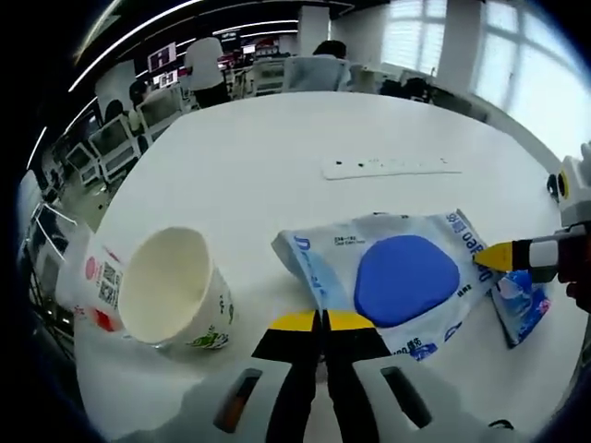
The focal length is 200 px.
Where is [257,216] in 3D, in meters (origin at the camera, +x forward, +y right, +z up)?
(0.215, -0.064, 0.013)

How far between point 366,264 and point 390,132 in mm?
367

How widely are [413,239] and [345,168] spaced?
0.156 m

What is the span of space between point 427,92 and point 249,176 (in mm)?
2822

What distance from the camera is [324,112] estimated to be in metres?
0.454

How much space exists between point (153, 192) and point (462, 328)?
466mm

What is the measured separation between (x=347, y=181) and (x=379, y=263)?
0.464 ft

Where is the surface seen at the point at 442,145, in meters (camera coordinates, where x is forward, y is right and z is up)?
(0.377, 0.318, 0.203)

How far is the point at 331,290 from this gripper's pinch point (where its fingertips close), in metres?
0.017

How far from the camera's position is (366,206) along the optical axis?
0.749ft

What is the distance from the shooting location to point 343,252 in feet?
0.500

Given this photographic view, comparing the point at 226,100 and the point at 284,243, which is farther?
the point at 226,100

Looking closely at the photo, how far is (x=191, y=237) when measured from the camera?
9.8 cm

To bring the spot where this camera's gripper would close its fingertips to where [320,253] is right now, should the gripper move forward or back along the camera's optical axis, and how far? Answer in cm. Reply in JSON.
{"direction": "forward", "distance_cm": 2.1}

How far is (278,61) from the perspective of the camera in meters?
1.937

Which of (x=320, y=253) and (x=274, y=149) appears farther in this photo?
(x=274, y=149)

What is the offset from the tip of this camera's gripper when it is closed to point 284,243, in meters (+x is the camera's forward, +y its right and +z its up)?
(0.011, -0.018, 0.039)

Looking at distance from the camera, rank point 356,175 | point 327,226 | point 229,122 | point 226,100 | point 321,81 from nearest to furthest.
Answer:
point 327,226
point 356,175
point 229,122
point 321,81
point 226,100

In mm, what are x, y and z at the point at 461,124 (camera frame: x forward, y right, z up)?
(585, 643, 452)

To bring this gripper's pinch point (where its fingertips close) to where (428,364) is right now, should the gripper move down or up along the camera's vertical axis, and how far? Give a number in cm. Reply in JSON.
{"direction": "down", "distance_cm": 6.4}

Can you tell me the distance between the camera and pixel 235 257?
0.594 feet

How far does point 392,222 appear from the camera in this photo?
174 mm

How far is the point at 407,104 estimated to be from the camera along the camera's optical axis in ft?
2.043

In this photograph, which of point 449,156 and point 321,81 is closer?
point 449,156

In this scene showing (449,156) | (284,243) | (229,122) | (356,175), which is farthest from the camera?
(229,122)

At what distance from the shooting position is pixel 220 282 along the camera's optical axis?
0.324ft

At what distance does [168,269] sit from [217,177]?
0.199m
